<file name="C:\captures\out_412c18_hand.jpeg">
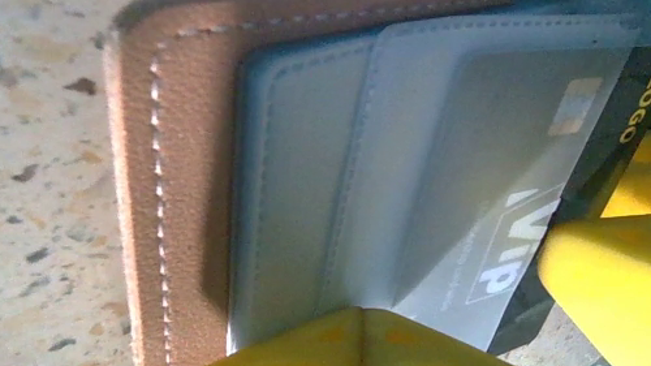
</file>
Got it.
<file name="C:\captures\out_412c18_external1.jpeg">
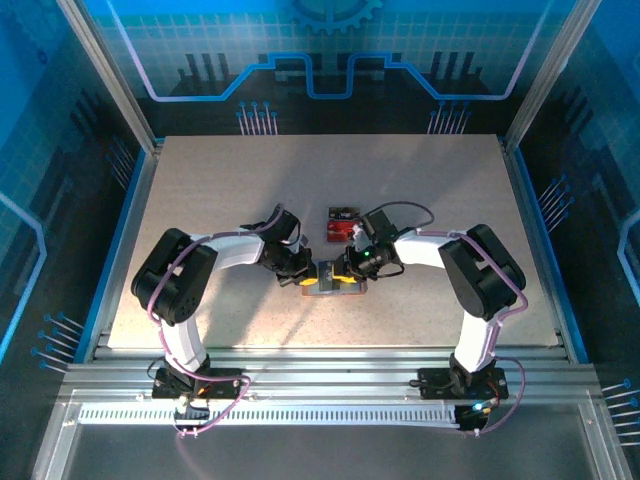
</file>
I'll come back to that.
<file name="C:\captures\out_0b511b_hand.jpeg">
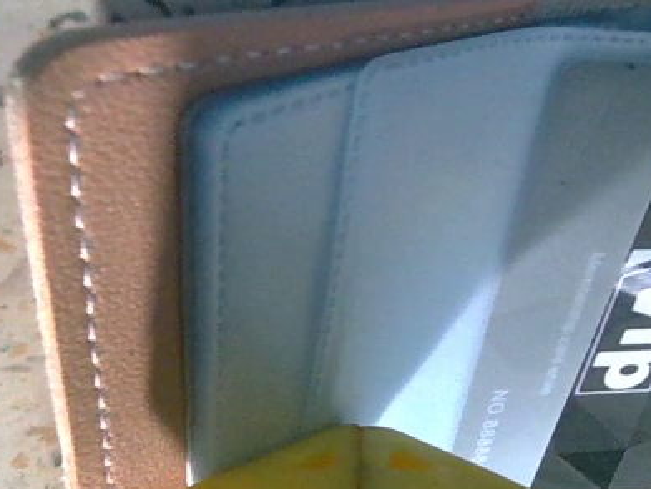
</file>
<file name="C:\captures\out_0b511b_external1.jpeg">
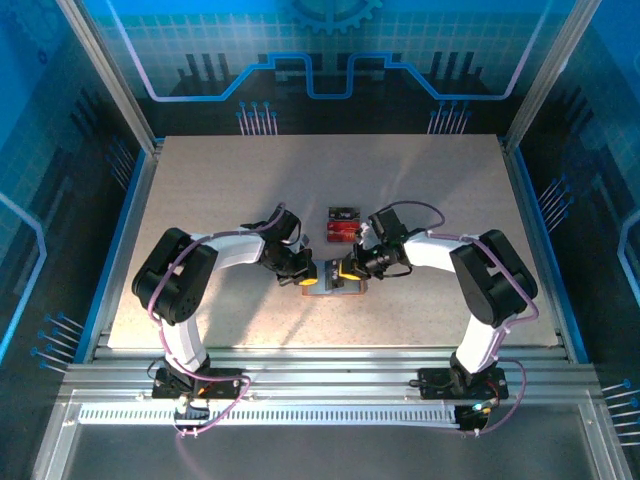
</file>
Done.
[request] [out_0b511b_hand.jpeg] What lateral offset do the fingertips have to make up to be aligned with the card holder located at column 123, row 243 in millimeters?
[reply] left 22 millimeters
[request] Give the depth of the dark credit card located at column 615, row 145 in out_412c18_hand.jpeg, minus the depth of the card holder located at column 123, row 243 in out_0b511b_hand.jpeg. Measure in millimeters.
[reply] 52 millimeters
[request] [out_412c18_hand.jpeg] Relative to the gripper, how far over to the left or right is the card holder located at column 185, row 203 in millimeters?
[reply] left 22 millimeters
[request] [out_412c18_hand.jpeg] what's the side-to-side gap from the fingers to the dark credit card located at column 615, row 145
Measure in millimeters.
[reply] right 56 millimeters
